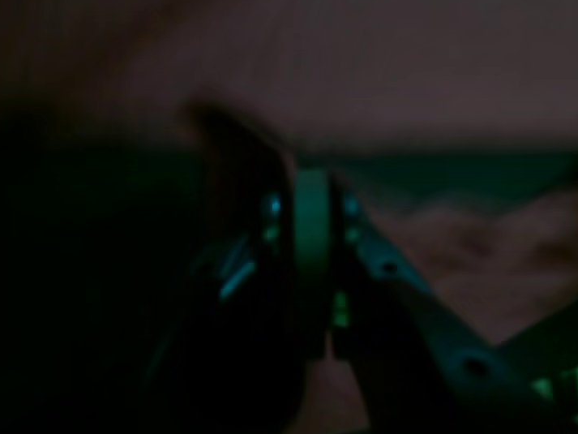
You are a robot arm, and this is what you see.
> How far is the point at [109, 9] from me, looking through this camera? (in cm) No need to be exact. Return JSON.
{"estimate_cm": 14}
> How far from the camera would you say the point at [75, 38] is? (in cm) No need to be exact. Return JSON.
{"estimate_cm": 14}
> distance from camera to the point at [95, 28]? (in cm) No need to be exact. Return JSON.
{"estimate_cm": 14}
